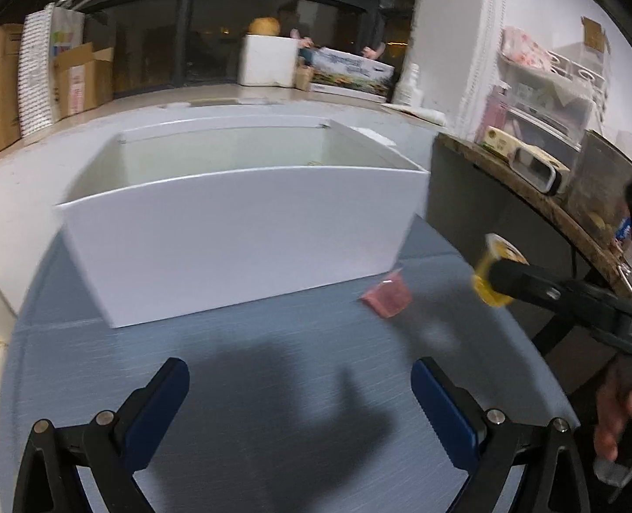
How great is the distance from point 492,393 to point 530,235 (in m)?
1.077

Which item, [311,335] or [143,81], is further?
[143,81]

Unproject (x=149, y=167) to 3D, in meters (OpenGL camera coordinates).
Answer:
(-0.206, 0.117, -0.278)

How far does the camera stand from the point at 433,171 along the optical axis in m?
0.706

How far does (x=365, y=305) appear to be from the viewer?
243 millimetres

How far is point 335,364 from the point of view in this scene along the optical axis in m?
0.191

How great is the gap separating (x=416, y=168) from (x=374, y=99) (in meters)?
0.751

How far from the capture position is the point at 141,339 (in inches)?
6.79

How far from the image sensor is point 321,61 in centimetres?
65.6

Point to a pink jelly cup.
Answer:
(388, 296)

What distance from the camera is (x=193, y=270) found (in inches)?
6.78

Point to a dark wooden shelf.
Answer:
[526,189]

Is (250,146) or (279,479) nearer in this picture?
(279,479)

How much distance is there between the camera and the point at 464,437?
0.193 feet

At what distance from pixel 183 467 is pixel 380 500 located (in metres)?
0.124

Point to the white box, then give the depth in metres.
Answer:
(237, 237), 0.172 metres

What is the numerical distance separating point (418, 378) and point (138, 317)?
200mm

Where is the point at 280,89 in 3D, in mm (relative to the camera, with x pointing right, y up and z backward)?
(-91, 473, -647)

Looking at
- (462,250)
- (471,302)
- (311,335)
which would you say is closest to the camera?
(311,335)

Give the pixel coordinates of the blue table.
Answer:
(264, 372)

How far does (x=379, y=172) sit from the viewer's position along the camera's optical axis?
0.189 metres
